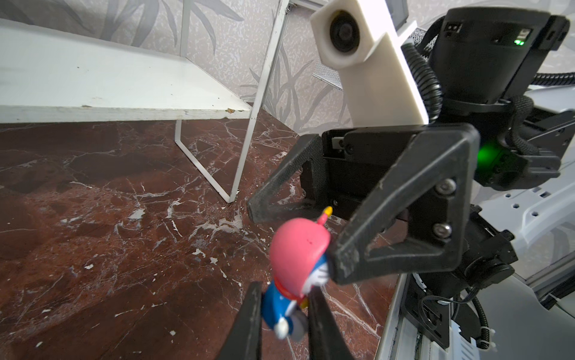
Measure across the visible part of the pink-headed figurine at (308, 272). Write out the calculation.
True size ≈ 2.2 cm
Edges: (272, 268), (329, 275)
Size in the image = √((329 − 272)² + (275 − 268)²) = 57 px
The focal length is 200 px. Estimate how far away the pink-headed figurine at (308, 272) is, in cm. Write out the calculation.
Distance = focal length × true size / size in the image = 200 × 2.2 / 57 = 7.7 cm
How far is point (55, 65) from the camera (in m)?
0.18
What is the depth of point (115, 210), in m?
0.28
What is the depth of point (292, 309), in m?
0.07
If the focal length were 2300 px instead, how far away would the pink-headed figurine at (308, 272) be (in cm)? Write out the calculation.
Distance = focal length × true size / size in the image = 2300 × 2.2 / 57 = 88.8 cm
